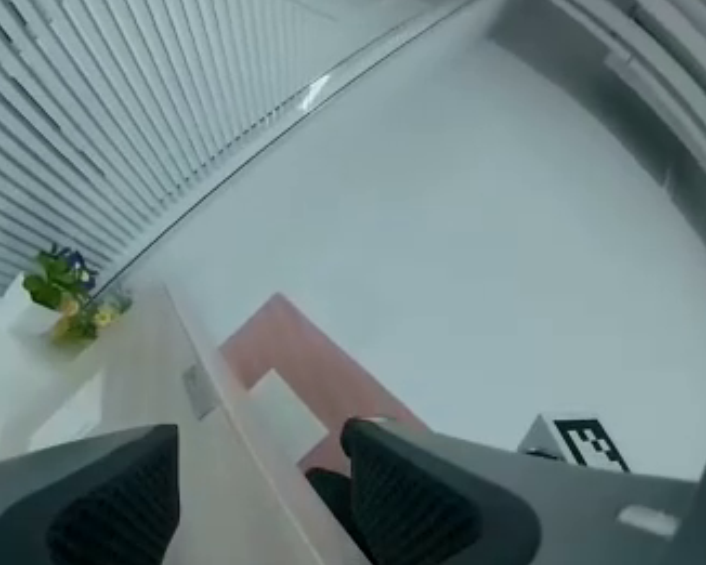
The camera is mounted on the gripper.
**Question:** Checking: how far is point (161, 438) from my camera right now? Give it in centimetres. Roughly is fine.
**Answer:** 8 cm

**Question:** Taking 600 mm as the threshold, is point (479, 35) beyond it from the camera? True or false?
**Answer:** true

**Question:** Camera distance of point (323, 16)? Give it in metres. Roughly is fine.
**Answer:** 0.54 m

